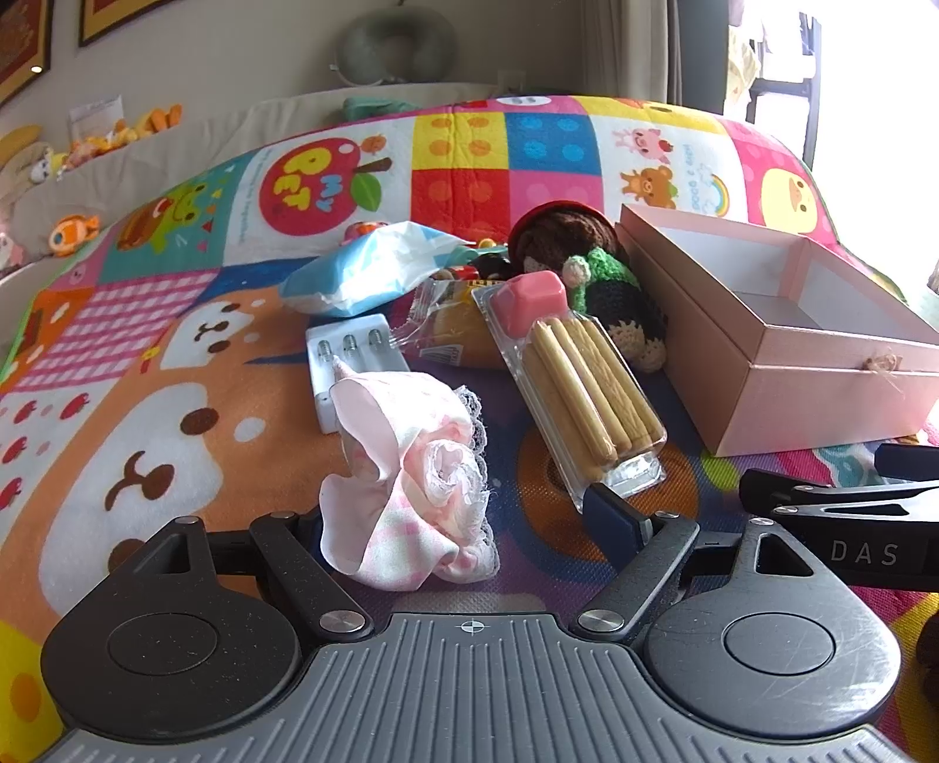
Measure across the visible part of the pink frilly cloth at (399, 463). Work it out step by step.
Physical size ≈ 5.7 cm
Endpoints: (390, 372), (413, 590)
Size in the image = √((413 − 390)² + (590 − 372)²) = 219 px
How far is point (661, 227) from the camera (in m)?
0.30
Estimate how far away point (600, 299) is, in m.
0.22
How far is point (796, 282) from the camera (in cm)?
31.5
